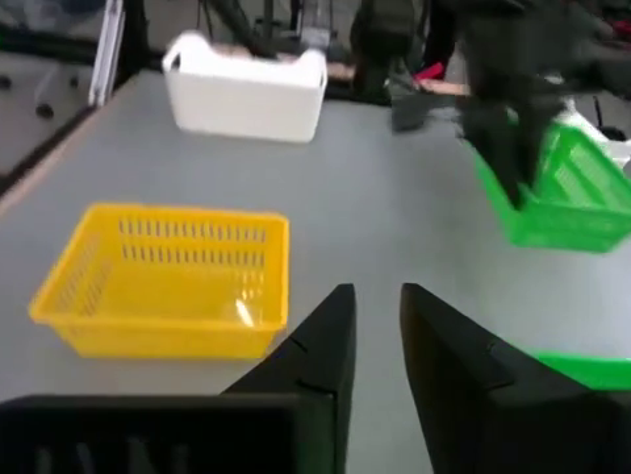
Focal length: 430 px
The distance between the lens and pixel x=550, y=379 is 6 cm.
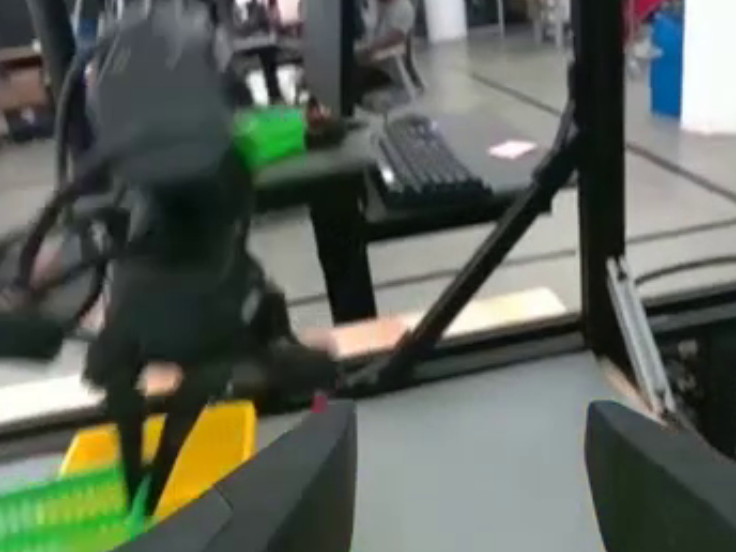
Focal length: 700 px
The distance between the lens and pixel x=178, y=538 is 6 cm.
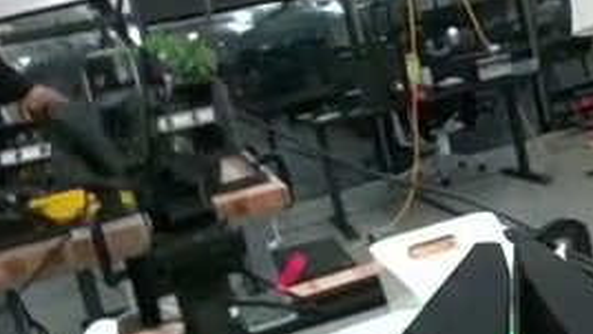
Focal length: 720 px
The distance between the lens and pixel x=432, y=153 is 465 cm.
